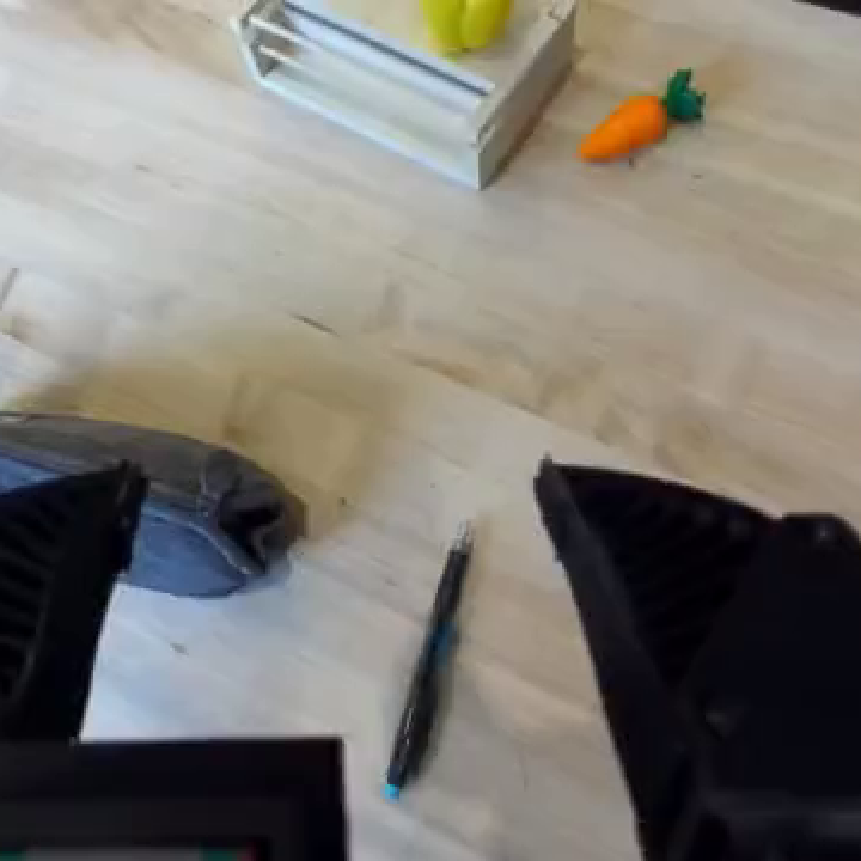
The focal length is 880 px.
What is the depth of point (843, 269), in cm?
51.8
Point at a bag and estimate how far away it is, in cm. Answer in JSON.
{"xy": [218, 529], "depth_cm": 45.1}
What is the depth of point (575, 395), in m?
0.521
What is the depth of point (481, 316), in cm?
54.7
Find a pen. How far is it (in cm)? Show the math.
Position in the image: (414, 728)
Edge pixels: (398, 795), (466, 526)
Size in the image = √((466 - 398)² + (795 - 526)²) = 277 px
Actual size ≈ 14.9 cm
Distance from the camera = focal length · actual size / size in the image = 880 · 14.9 / 277 = 47.3 cm
